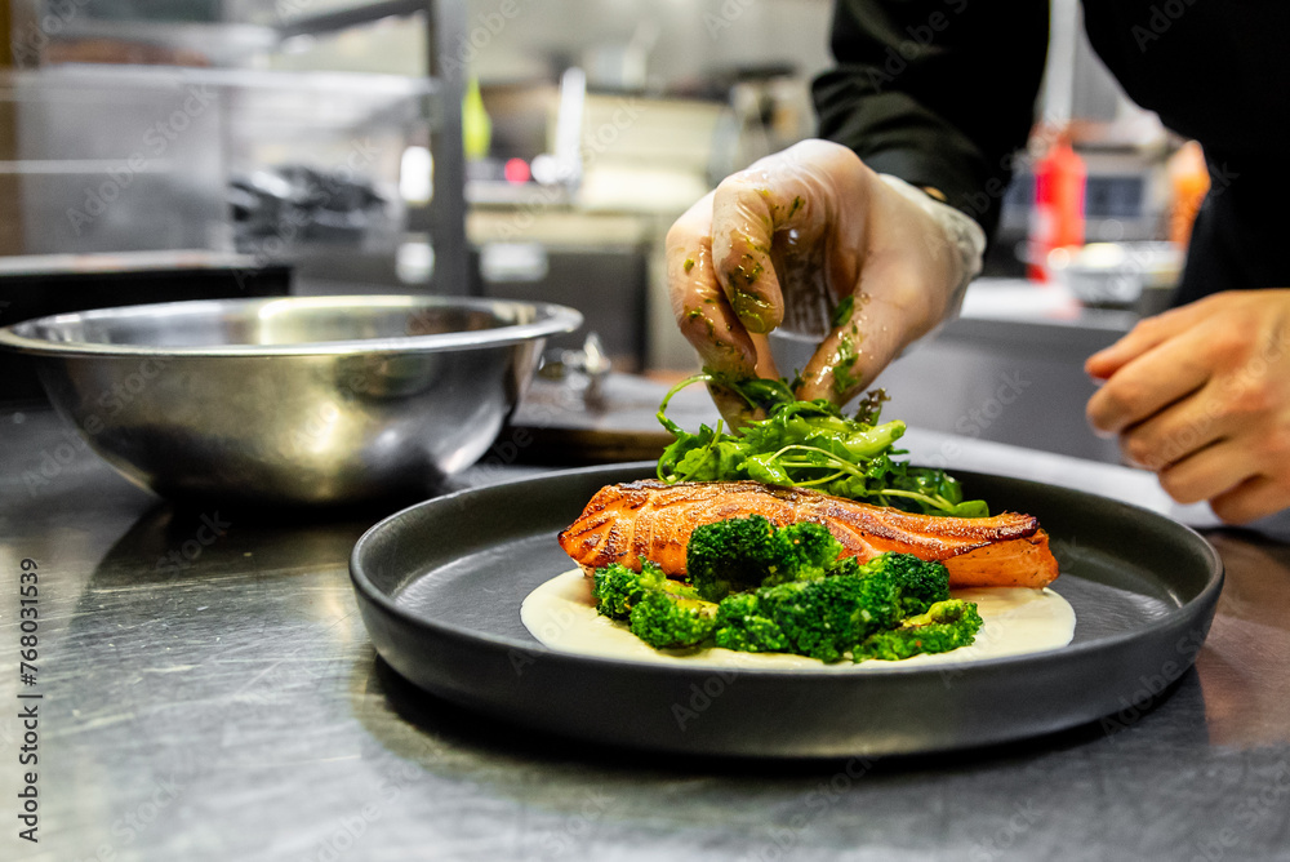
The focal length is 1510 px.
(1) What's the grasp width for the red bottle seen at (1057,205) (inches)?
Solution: ~2.6 in
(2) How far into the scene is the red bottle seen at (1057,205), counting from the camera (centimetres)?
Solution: ~201.9 cm
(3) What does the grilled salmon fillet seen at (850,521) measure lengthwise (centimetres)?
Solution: ~16.8 cm
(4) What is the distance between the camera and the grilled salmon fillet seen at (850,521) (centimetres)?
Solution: ~52.0 cm
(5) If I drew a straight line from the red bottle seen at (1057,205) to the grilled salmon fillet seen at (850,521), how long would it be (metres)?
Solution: ~1.609 m
